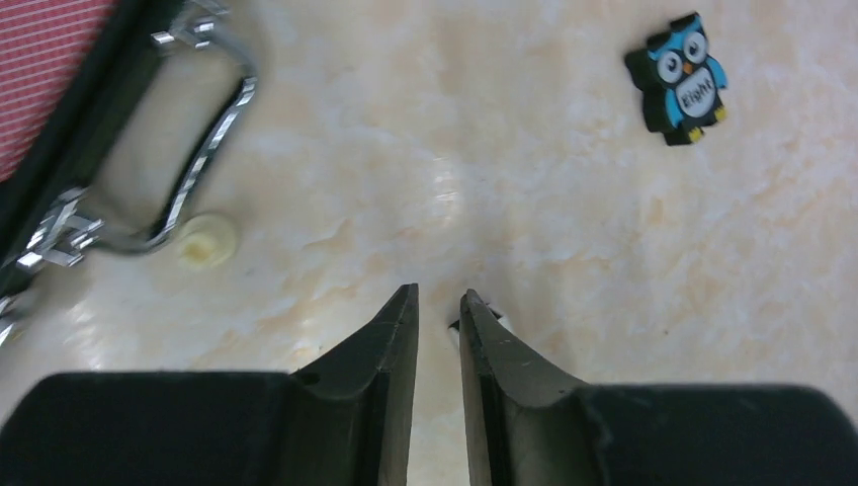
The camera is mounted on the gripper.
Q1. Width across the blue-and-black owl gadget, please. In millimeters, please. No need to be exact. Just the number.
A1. 53

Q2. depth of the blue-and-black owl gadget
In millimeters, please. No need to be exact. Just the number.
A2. 263

